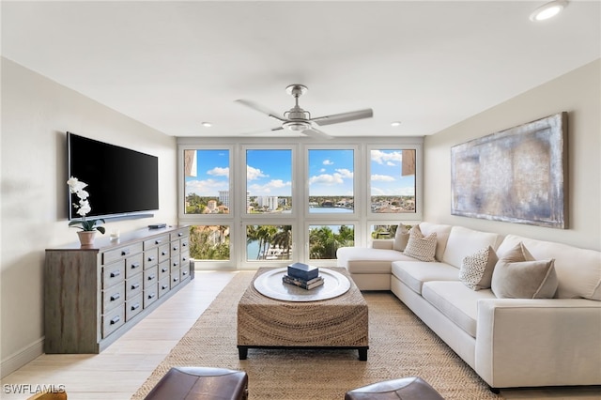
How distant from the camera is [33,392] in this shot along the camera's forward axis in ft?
6.03

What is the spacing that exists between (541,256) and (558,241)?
0.37 m

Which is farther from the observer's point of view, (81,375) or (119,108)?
(119,108)

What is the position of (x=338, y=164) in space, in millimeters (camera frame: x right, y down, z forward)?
(699, -648, 4926)

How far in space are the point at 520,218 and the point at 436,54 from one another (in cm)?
194

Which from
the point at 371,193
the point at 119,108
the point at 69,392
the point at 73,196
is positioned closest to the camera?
the point at 69,392

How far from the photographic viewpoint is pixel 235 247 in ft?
16.1

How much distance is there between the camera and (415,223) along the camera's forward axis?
4910 mm

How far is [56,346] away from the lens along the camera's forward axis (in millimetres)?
2287

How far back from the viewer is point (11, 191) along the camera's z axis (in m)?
2.09

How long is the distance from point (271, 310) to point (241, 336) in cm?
33

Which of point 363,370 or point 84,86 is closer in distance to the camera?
point 363,370

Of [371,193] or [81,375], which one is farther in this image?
[371,193]

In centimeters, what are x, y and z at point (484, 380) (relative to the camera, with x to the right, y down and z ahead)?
(130, 128, 190)

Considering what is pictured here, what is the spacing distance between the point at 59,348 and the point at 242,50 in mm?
2897

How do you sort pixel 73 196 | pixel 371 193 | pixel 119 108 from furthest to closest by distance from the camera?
pixel 371 193 > pixel 119 108 > pixel 73 196

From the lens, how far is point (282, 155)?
193 inches

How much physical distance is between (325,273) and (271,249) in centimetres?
210

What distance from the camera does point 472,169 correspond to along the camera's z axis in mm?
3525

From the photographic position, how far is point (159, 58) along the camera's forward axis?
6.81 feet

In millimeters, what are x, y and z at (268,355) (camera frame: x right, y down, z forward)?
(-272, 1306, 2252)

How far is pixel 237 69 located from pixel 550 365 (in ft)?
10.3

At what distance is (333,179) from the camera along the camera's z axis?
4.92 meters
